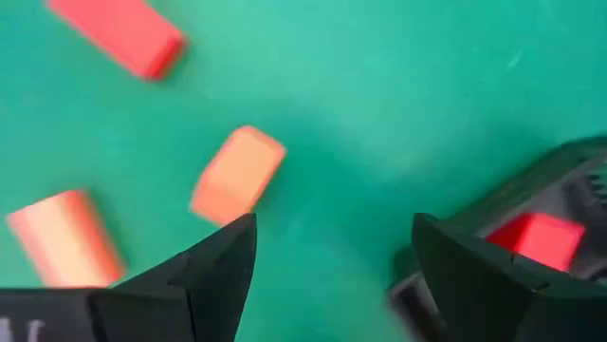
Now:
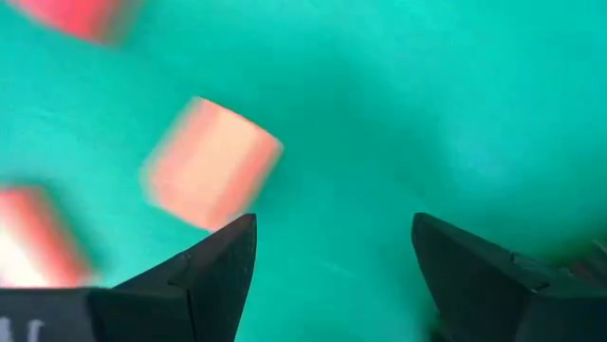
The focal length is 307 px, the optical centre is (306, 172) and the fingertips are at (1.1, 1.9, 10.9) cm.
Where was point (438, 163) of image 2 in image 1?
[379, 163]
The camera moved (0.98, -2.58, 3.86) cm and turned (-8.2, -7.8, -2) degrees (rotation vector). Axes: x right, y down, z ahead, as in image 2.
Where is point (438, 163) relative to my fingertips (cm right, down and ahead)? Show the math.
Same point in image 1: (379, 163)
Lens distortion: small
With the camera's turn undone = (379, 163) rotated by (8.2, 7.8, 2) degrees = (427, 121)
Shift in y = 121 - 163 = -42 px
Pixels from centre = 121 - 172 = -51 px
Depth = (focal length * move down - pixels from centre * move ahead) / shift = (307 * (-2.58) - (-51) * 3.86) / (-42) = (-792.06 - (-196.86)) / (-42) = -595.2 / (-42) = 14.2 cm
Right of the camera = (x - centre x) * depth / focal length = (438 - 306) * 14.2 / 307 = 6.1 cm
Down from the camera = (y - centre y) * depth / focal length = (163 - 172) * 14.2 / 307 = -0.4 cm
From the fingertips = (right, down, depth) - fingertips = (6.1, -0.4, 14.2) - (1.1, 1.9, 10.9) = (5.0, -2.3, 3.3) cm
Between the fingers? no
